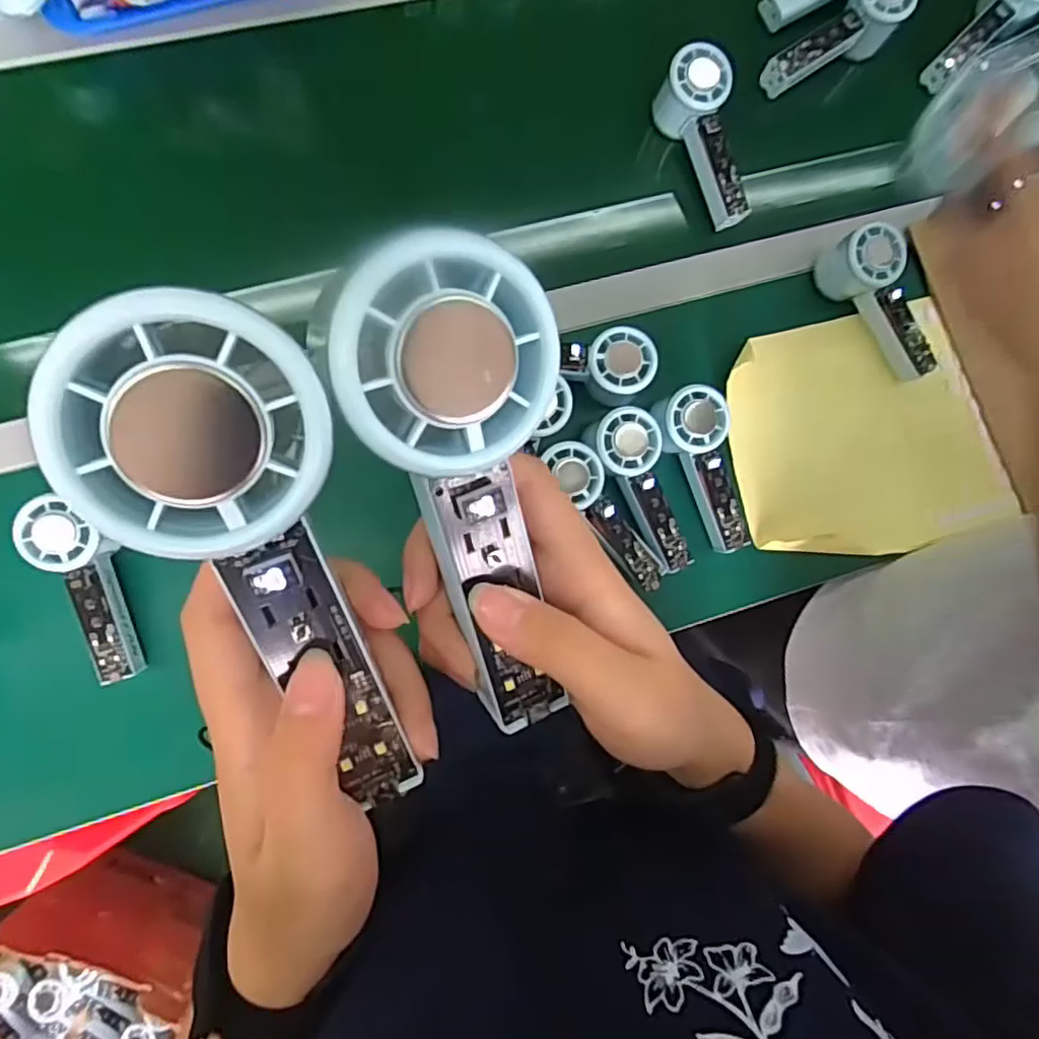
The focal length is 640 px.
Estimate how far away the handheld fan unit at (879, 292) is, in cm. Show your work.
Opposite edges: (863, 225), (901, 380)
Physical size ≈ 15.1 cm
Size in pixels = sqrt((901 - 863)^2 + (380 - 225)^2) = 160 px
Distance = focal length * physical size / size in pixels = 640 * 15.1 / 160 = 60.4 cm
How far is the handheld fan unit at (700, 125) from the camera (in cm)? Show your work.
Opposite edges: (693, 42), (716, 231)
Physical size ≈ 17.7 cm
Size in pixels = sqrt((716 - 693)^2 + (231 - 42)^2) = 190 px
Distance = focal length * physical size / size in pixels = 640 * 17.7 / 190 = 59.6 cm
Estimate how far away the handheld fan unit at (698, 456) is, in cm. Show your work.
Opposite edges: (682, 387), (742, 549)
Physical size ≈ 15.5 cm
Size in pixels = sqrt((742 - 682)^2 + (549 - 387)^2) = 173 px
Distance = focal length * physical size / size in pixels = 640 * 15.5 / 173 = 57.3 cm
